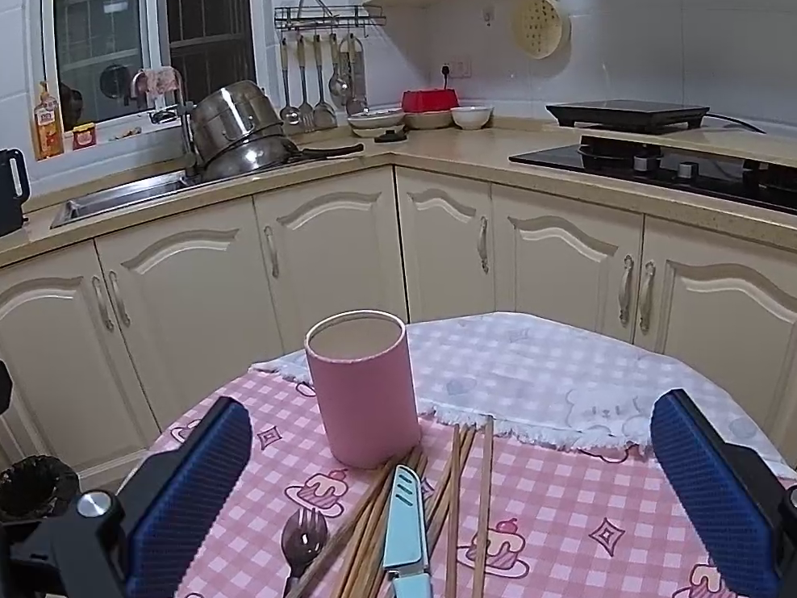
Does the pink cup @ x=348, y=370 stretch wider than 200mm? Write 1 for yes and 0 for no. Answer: 0
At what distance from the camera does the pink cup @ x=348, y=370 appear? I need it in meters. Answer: Roughly 0.348m.
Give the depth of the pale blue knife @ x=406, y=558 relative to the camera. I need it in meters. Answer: It's roughly 0.282m from the lens.
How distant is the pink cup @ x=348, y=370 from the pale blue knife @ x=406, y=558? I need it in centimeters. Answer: About 14.1cm, straight-line.
